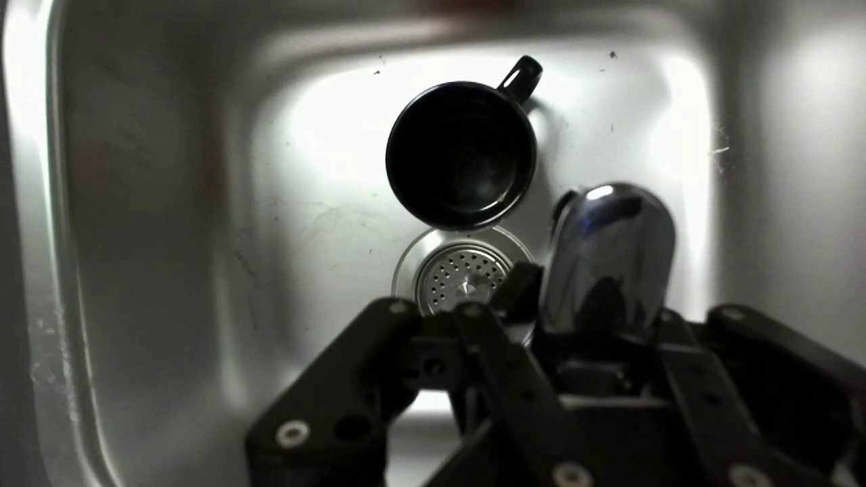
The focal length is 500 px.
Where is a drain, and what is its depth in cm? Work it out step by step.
Position in the image: (455, 264)
Edges: (394, 280), (527, 251)
Apparent size = √((527 - 394)² + (280 - 251)²) = 136 px
Physical size ≈ 11.4 cm
Depth = focal length · physical size / apparent size = 500 · 11.4 / 136 = 41.9 cm
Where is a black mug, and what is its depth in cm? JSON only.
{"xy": [461, 151], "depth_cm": 35.6}
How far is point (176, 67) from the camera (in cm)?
36.0
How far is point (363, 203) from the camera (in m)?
0.416
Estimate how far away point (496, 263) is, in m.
0.409
